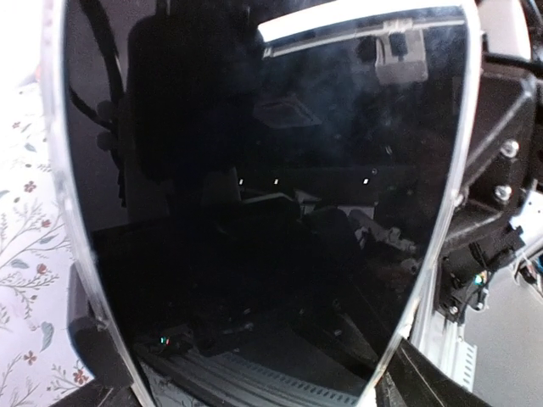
How far into the scene is pixel (341, 349), counting from the camera?
In camera coordinates, pixel (341, 349) has a depth of 6.5 centimetres.
Report the depth value at pixel (66, 298).
Seen from the camera, pixel (66, 298) lies at a depth of 21.2 centimetres.
Estimate the distance from the camera to pixel (276, 232).
From the lens, pixel (276, 232) is about 5.1 centimetres away.
Estimate the real-world distance between pixel (301, 350) and pixel (213, 366).
Measured in 3D, the distance from pixel (301, 350) to pixel (213, 366) is 2.3 centimetres.
